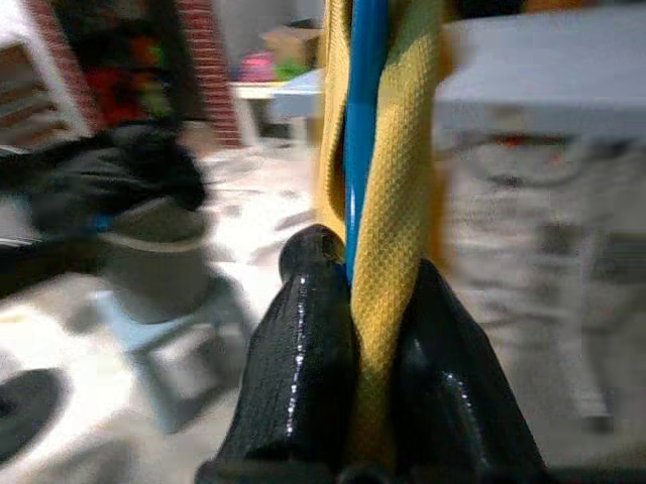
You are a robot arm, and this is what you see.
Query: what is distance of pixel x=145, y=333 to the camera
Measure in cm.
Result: 88.8 centimetres.
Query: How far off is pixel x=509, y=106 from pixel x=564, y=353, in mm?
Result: 688 millimetres.
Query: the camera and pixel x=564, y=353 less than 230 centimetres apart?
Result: Yes.
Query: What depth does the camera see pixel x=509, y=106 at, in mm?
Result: 516 millimetres.
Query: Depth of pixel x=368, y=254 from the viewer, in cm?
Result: 6.2 centimetres.
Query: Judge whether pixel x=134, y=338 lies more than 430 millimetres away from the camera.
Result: Yes.
